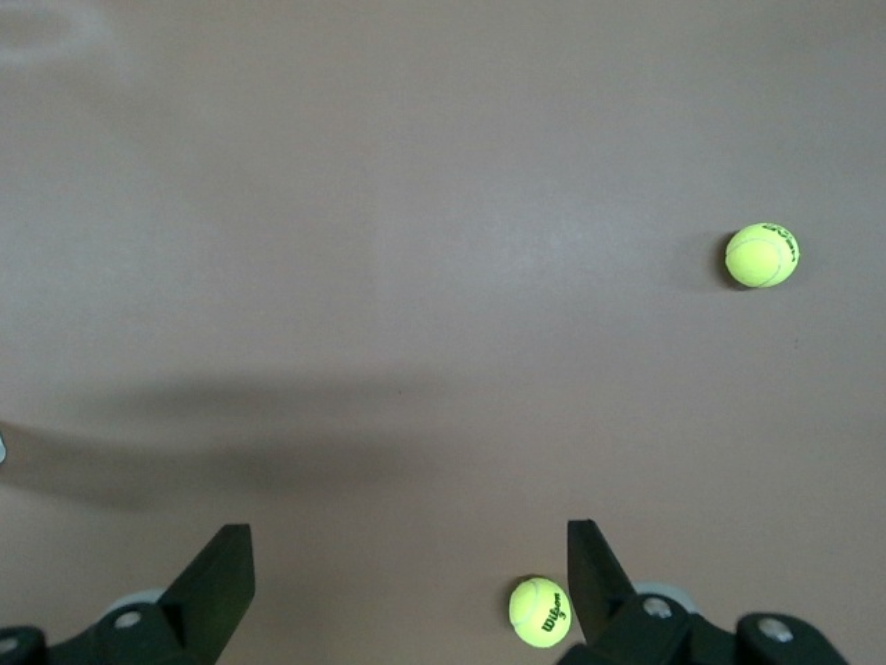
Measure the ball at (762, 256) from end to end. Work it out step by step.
Real size ≈ 6.3 cm
Opposite edges: (752, 225), (772, 284)
Size in the image = √((772 − 752)² + (284 − 225)²) = 62 px
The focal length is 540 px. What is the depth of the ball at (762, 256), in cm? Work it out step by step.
Depth = focal length × real size / size in the image = 540 × 6.3 / 62 = 54.9 cm
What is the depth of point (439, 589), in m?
0.624
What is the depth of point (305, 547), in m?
0.625
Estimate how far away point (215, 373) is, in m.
0.613
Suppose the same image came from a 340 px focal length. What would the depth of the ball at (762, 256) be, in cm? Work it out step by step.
Depth = focal length × real size / size in the image = 340 × 6.3 / 62 = 34.5 cm
